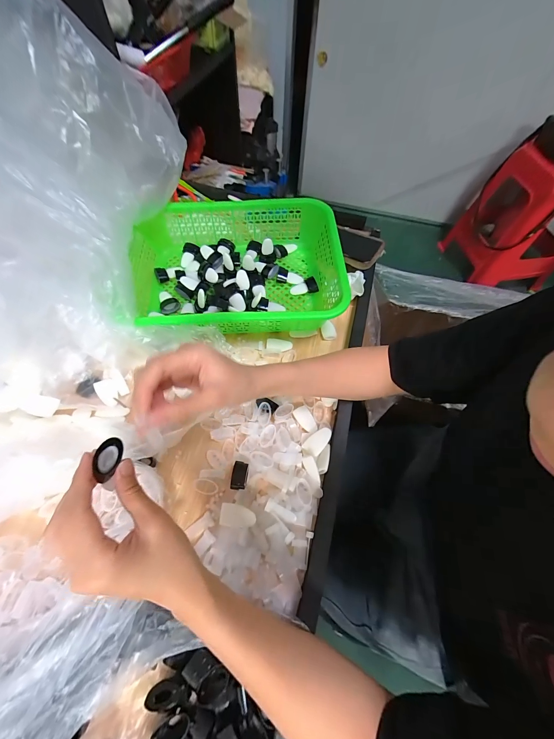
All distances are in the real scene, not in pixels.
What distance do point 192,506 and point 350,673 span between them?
0.225 metres

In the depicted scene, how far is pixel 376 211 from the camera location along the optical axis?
65.02 inches

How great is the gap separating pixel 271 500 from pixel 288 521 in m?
0.031

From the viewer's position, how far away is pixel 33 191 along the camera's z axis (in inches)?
11.94

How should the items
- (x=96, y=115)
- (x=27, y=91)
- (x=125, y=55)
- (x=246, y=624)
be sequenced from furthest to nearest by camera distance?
1. (x=125, y=55)
2. (x=96, y=115)
3. (x=27, y=91)
4. (x=246, y=624)

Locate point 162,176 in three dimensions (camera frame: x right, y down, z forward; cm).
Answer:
(-18.6, -31.3, 46.9)

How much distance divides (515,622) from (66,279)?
1.902ft

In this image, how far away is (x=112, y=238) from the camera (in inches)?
14.21

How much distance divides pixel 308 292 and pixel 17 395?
0.450 m

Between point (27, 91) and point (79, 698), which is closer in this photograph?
point (79, 698)

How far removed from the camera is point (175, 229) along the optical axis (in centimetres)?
56.3

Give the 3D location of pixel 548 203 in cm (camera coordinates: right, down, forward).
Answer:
(101.2, -61.8, 107.8)

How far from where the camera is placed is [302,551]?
0.336 metres

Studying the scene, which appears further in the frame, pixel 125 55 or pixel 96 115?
pixel 125 55

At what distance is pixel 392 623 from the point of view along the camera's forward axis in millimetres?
378

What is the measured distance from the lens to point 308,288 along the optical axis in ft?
1.725

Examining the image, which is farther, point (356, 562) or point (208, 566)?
point (356, 562)

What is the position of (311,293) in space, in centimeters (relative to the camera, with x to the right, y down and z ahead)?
(6.4, -13.8, 52.8)

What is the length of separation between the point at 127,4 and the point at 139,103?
0.598 metres

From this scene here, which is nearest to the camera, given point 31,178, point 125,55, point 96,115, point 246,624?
point 246,624

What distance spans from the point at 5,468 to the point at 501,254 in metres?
1.694

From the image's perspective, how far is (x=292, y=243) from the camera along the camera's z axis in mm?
583

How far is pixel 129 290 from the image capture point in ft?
1.266
